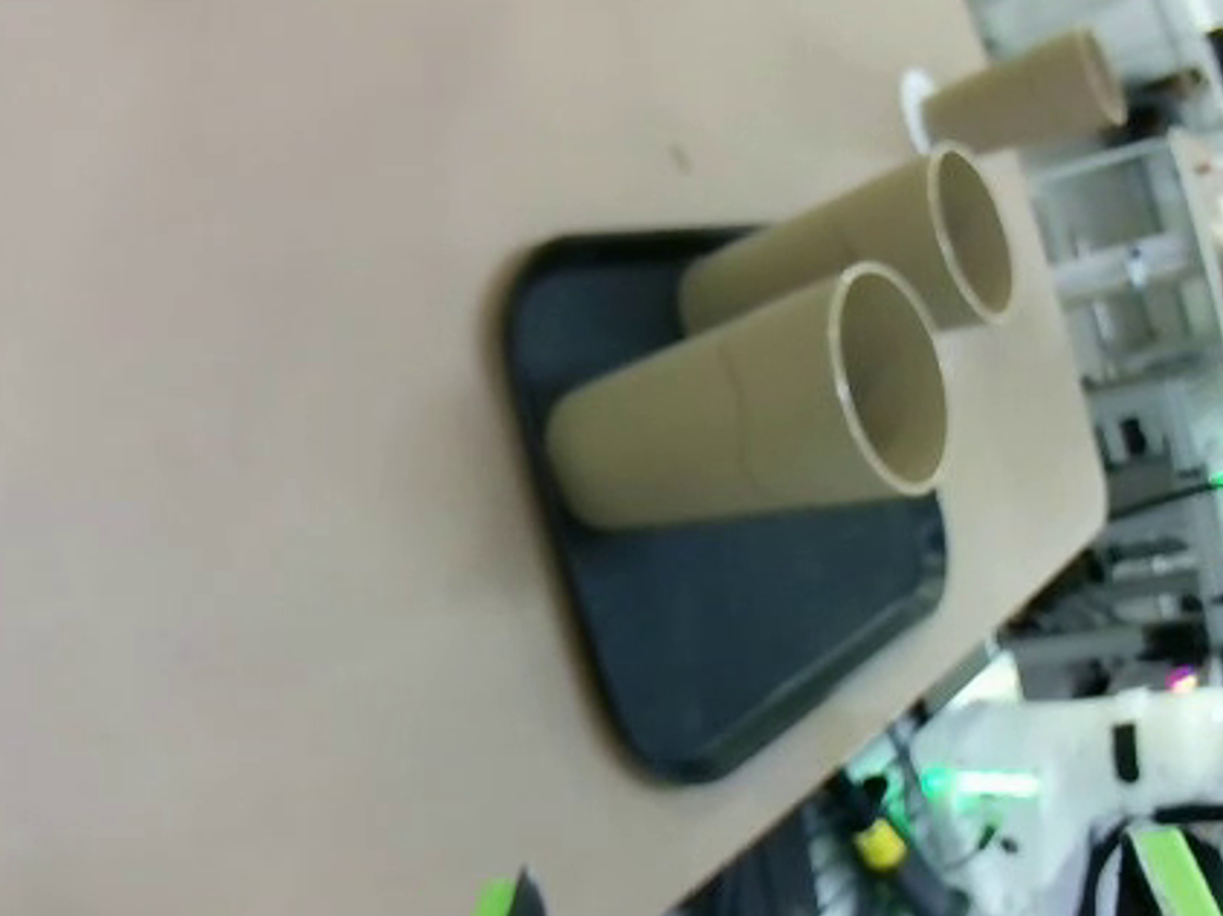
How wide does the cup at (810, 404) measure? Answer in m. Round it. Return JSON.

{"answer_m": 0.07}

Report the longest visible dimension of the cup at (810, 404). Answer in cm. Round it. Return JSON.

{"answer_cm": 17}

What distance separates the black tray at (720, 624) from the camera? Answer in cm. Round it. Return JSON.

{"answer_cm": 52}

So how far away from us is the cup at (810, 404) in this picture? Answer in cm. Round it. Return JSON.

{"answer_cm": 35}

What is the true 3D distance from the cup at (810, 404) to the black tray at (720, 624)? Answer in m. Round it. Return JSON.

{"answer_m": 0.20}

